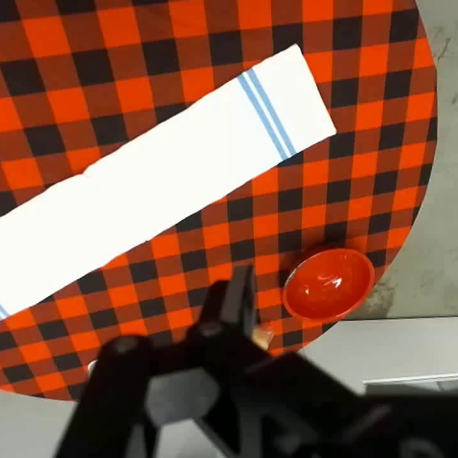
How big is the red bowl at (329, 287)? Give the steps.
True size ~ 16.5 cm
Opposite edges: (289, 312), (367, 257)
Apparent size = sqrt((367 - 289)**2 + (312 - 257)**2) = 95 px
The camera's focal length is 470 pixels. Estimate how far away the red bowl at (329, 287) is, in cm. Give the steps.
Distance from the camera = focal length * true size / apparent size = 470 * 16.5 / 95 = 81.6 cm
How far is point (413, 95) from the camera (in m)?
0.679
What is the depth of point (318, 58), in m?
0.615
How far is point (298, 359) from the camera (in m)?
0.097
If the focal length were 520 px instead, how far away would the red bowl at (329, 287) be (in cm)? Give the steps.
Distance from the camera = focal length * true size / apparent size = 520 * 16.5 / 95 = 90.3 cm
